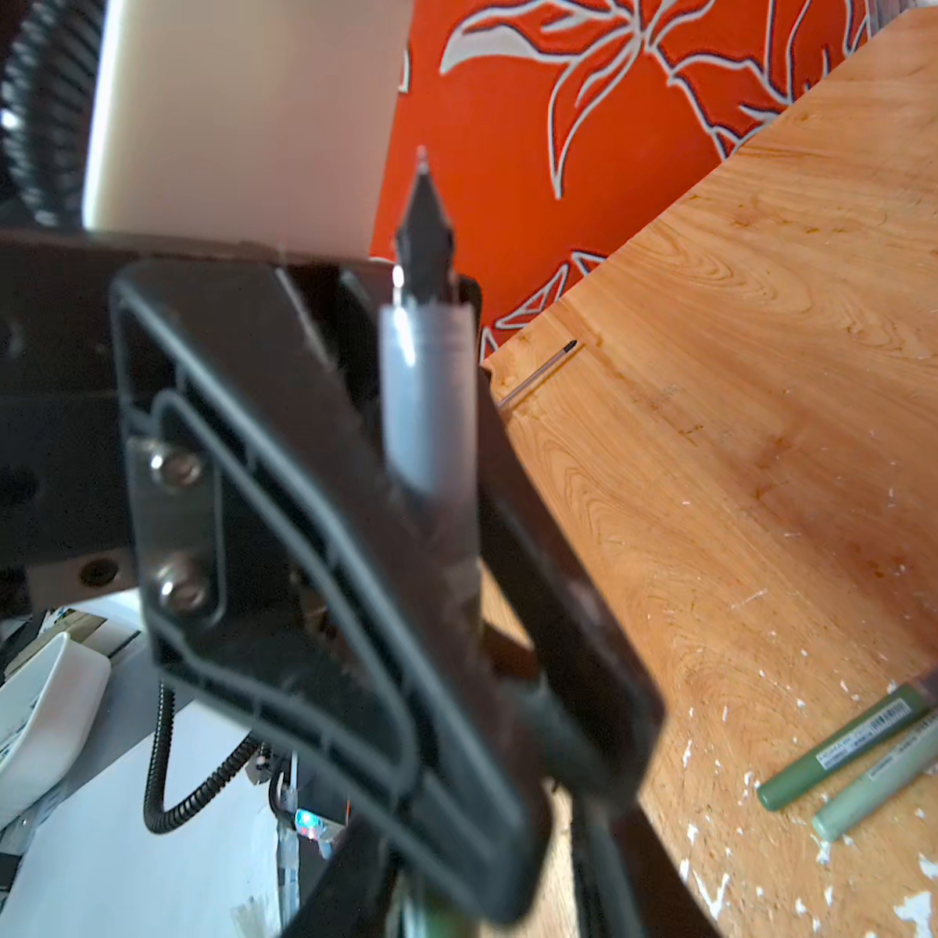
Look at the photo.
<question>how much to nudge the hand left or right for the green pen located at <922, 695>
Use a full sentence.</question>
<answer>The TCP must translate sideways to align with the green pen located at <922, 695>, by 18 centimetres right.</answer>
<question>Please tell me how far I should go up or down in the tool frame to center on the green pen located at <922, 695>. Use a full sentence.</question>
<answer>The TCP, moving up or down in gripper coordinates to center on the green pen located at <922, 695>, needs to go 10 centimetres down.</answer>
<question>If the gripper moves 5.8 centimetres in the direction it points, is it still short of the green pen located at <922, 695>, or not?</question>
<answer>Yes</answer>
